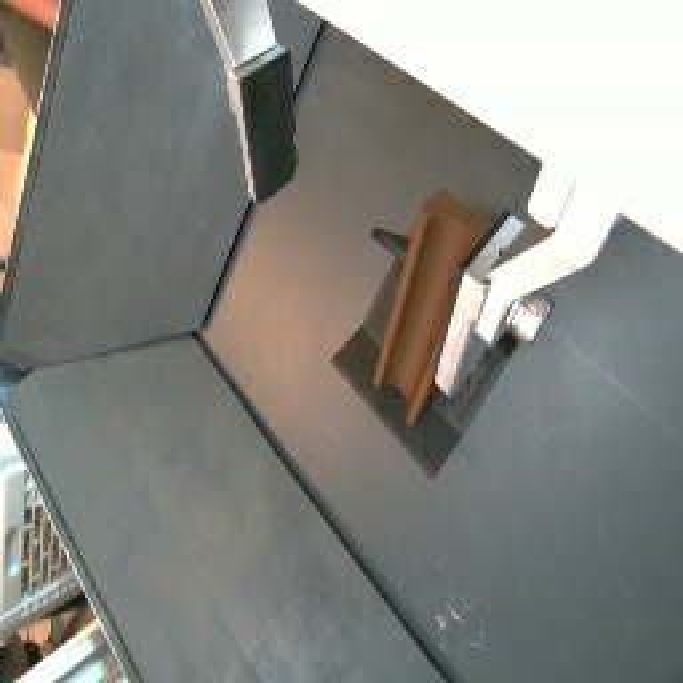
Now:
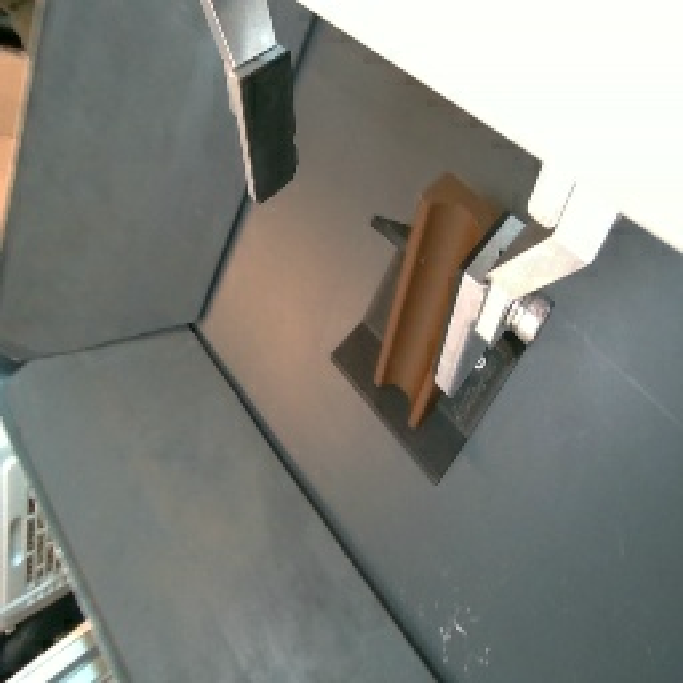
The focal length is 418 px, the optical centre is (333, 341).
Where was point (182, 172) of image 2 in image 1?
[188, 186]
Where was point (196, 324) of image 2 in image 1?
[199, 331]
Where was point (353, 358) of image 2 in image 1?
[353, 361]
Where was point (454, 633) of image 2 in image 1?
[451, 620]
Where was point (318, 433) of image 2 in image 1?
[319, 434]
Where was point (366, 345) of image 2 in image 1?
[366, 349]
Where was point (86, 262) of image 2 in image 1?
[94, 273]
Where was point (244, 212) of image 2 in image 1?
[246, 224]
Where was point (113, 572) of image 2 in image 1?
[121, 571]
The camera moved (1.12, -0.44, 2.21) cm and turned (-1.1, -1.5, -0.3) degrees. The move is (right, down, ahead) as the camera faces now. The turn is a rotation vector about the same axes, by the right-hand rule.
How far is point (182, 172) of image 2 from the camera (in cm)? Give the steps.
Same point in image 1: (188, 186)
Lens distortion: small, but non-square pixels can throw off triangulation
Estimated depth ≈ 42.6 cm
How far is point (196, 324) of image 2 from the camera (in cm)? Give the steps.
Same point in image 1: (199, 331)
Lens distortion: small
Corrected for the turn = (199, 331) rotated by (1.1, 1.5, 0.3) degrees = (211, 322)
Disparity in x = 211 - 196 = 15 px
Pixels from centre = 211 - 333 = -122 px
Depth = (focal length * move right - pixels from centre * move ahead) / disparity = (418 * 1.12 - (-122) * 2.21) / 15 = (468.16 - (-269.62)) / 15 = 737.78 / 15 = 49.2 cm
